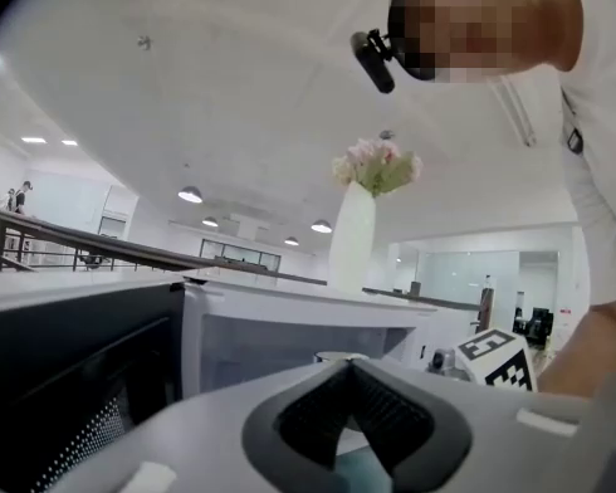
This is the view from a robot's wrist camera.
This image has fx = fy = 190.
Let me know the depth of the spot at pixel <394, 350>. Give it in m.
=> It's about 0.256 m away.
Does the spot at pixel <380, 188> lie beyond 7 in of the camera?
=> Yes.
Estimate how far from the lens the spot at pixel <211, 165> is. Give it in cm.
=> Depth: 472.9 cm.
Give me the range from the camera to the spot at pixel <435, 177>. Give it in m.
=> It's about 3.051 m away.
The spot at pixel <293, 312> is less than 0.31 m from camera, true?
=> Yes.
